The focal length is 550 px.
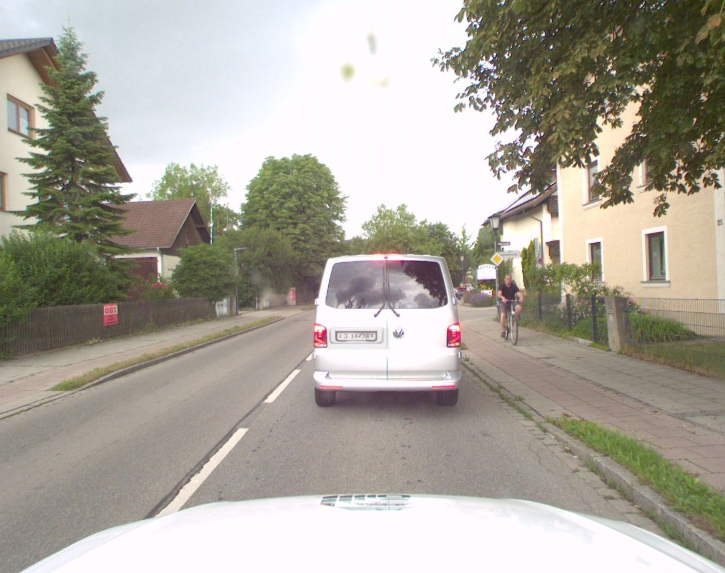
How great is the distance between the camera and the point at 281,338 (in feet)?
57.0

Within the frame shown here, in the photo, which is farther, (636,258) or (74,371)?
(636,258)

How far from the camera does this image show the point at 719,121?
5780 millimetres

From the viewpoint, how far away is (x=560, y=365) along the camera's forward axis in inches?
395

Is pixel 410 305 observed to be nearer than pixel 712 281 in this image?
Yes

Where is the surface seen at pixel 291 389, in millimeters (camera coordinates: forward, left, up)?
(8461, 1107, -1564)

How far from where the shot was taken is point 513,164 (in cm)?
755

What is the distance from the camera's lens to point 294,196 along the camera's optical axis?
51324mm

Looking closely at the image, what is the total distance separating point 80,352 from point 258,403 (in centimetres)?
845

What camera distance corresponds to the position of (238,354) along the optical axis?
43.0ft

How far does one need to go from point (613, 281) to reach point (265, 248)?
24.5 metres

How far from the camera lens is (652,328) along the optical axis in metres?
12.5

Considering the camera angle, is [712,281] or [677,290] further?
[677,290]

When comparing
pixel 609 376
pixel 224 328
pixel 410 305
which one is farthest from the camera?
pixel 224 328

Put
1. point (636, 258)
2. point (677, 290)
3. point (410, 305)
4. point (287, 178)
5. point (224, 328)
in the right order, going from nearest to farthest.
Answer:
point (410, 305)
point (677, 290)
point (636, 258)
point (224, 328)
point (287, 178)

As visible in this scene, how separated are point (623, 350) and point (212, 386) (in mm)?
7856

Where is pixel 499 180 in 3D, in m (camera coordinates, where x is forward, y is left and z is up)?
(8.31, -2.05, 1.58)

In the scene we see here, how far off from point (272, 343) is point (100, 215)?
22.8 feet

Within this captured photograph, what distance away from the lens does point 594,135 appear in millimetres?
6211

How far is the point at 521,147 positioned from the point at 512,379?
144 inches

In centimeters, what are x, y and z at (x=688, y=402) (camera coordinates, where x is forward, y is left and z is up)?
(654, -384, -135)

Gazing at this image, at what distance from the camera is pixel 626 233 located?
1732cm

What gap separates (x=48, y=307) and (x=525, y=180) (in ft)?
43.0
